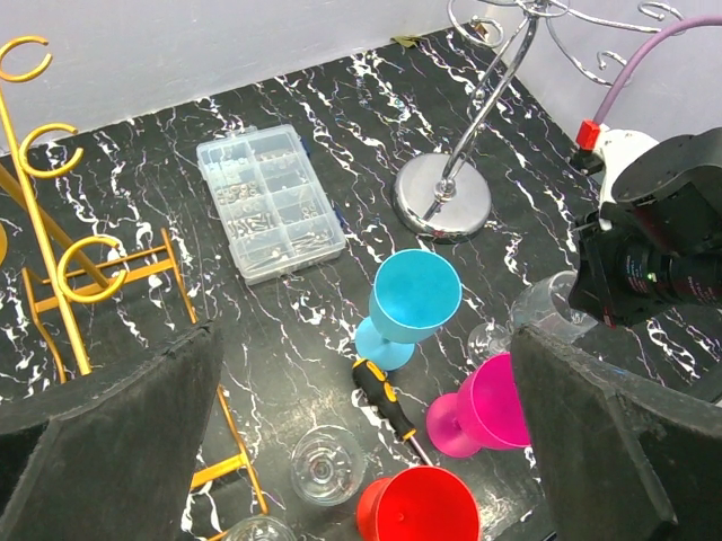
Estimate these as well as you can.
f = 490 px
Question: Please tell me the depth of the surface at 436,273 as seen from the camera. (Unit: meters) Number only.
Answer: 0.486

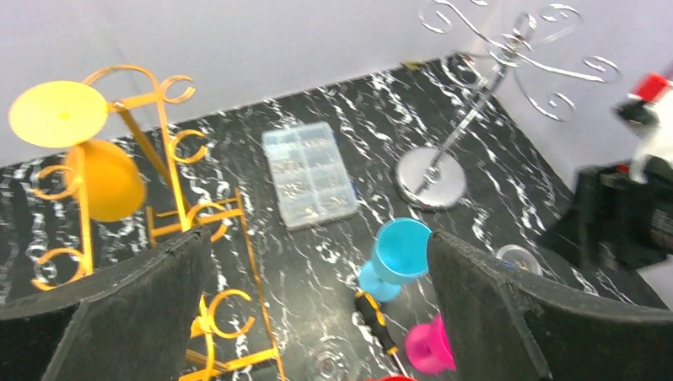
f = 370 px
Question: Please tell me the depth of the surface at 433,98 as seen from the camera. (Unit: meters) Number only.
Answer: 0.863

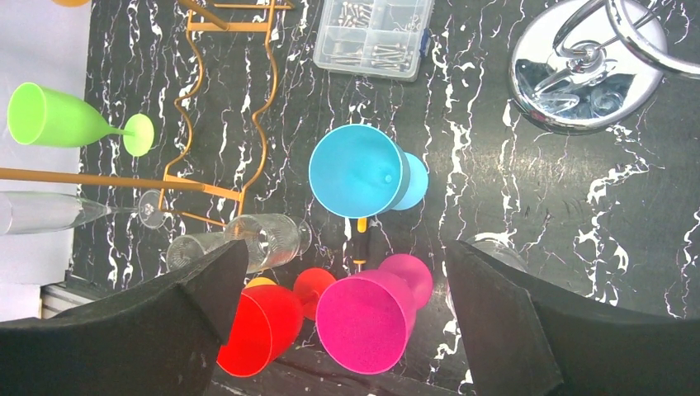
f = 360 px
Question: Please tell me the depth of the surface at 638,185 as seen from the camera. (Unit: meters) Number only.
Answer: 0.370

